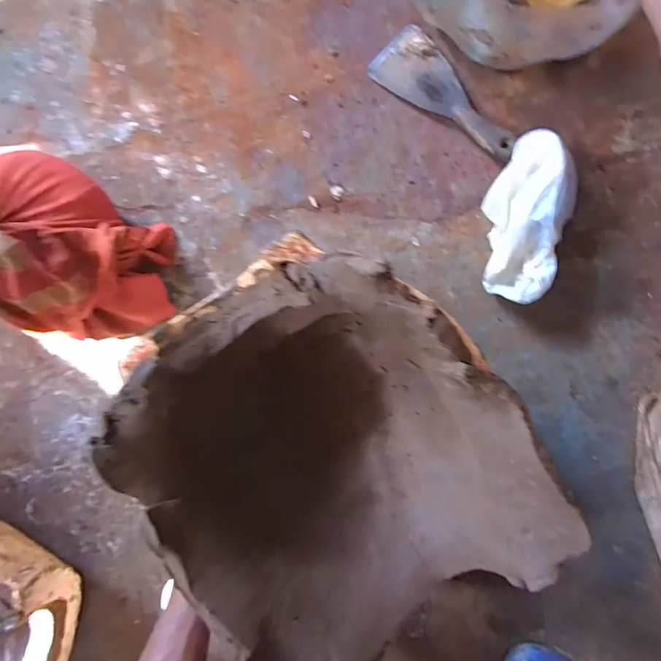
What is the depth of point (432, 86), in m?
0.455
